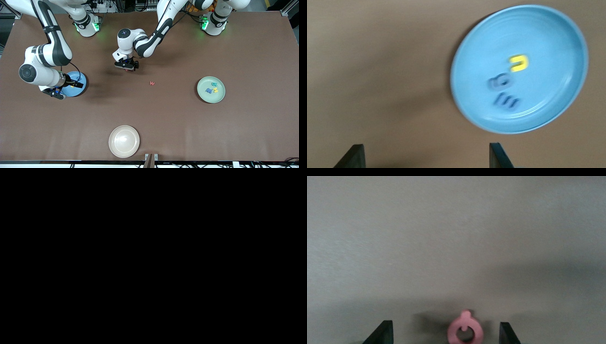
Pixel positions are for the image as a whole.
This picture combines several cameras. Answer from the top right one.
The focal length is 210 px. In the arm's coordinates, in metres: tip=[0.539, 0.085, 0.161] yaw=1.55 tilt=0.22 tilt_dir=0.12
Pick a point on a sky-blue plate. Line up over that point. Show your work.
Sky-blue plate: pixel (505, 84)
Spot straight below the gripper: (429, 72)
Offset right in the image ≈ 0.117 m
Offset up in the image ≈ -0.022 m
Image right, in the arm's axes = (cos(yaw), sin(yaw)) = (cos(1.55), sin(1.55)) = (0.021, 1.000)
Image up, in the arm's axes = (-sin(yaw), cos(yaw)) = (-1.000, 0.021)
Move = offset right * image right + offset up * image up = 0.117 * (0.021, 1.000) + (-0.022) * (-1.000, 0.021) = (0.024, 0.117) m
Target = tip + move = (0.539, 0.085) + (0.024, 0.117) = (0.563, 0.202) m
Length of the move = sqrt(0.024^2 + 0.117^2) = 0.119 m
Lined up before the move (within 0.02 m)? 0.119 >= 0.02, so no
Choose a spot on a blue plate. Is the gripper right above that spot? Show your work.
Blue plate: pixel (470, 95)
Spot straight below the gripper: (429, 72)
Offset right in the image ≈ 0.062 m
Offset up in the image ≈ -0.037 m
Image right, in the arm's axes = (cos(yaw), sin(yaw)) = (cos(1.55), sin(1.55)) = (0.021, 1.000)
Image up, in the arm's axes = (-sin(yaw), cos(yaw)) = (-1.000, 0.021)
Move = offset right * image right + offset up * image up = 0.062 * (0.021, 1.000) + (-0.037) * (-1.000, 0.021) = (0.038, 0.061) m
Target = tip + move = (0.539, 0.085) + (0.038, 0.061) = (0.577, 0.146) m
Length of the move = sqrt(0.038^2 + 0.061^2) = 0.072 m
Lined up (within 0.02 m)? 0.072 >= 0.02, so no
